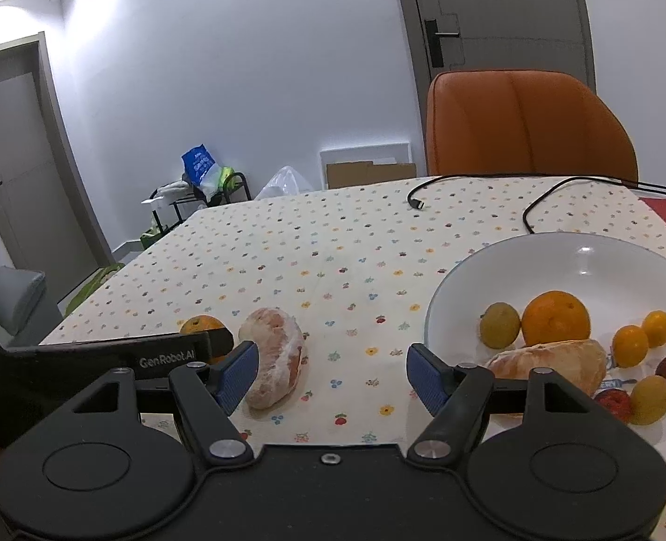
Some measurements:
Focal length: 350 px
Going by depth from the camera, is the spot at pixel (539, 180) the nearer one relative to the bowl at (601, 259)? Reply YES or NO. NO.
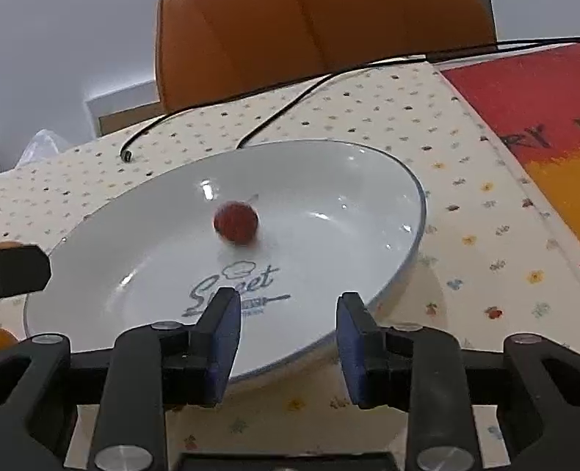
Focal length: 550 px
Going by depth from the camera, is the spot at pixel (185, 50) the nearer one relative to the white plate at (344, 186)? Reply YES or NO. NO.
